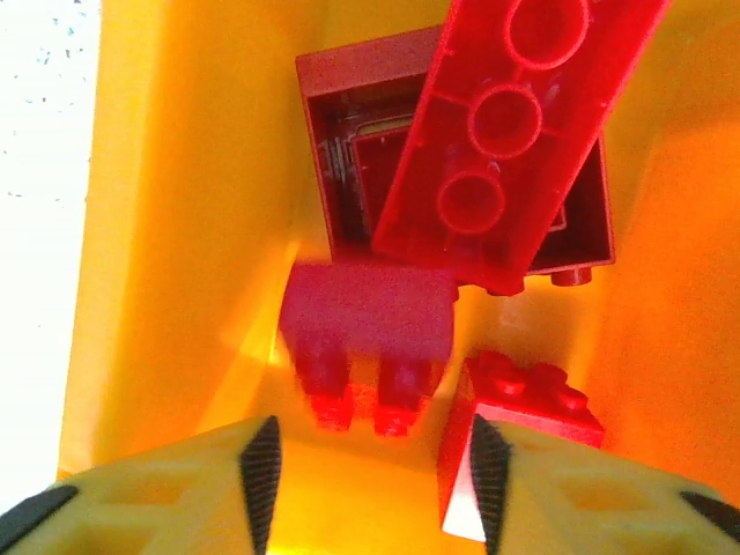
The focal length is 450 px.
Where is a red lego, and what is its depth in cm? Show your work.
Position in the image: (550, 81)
Edge pixels: (423, 91), (589, 149)
Apparent size = sqrt((589 - 423)^2 + (149 - 91)^2) = 176 px
Real size: about 3.4 cm
Distance from the camera = focal length * real size / apparent size = 450 * 3.4 / 176 = 8.7 cm
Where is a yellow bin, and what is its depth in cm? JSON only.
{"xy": [204, 207], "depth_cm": 8.0}
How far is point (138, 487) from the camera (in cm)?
6.6
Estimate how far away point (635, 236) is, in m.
0.127
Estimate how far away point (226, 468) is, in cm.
6.8
